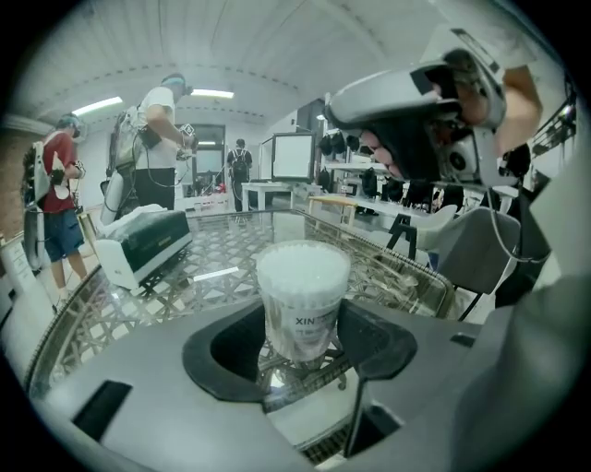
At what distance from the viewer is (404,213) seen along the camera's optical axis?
103.4 centimetres

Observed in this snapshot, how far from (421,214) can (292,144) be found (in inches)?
52.43

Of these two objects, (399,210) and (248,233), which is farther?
(399,210)

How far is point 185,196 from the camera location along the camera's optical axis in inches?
133.28

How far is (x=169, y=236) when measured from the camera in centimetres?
18.9

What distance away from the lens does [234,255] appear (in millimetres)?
269

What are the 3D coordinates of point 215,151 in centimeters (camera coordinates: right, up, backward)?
(-253.9, 250.6, -350.2)

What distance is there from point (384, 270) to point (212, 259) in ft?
1.119

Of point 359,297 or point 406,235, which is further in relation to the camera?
point 406,235

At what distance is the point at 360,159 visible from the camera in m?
1.261

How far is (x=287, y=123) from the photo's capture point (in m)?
4.186

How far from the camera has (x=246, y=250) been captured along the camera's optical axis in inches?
11.59

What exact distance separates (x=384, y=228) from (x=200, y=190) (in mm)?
4692

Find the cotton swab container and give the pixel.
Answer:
(302, 296)

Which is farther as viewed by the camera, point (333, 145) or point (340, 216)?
point (340, 216)

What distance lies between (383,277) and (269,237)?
0.928ft

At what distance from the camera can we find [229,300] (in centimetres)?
16.8

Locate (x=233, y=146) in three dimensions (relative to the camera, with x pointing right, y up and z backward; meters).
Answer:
(-2.009, 2.677, -3.597)
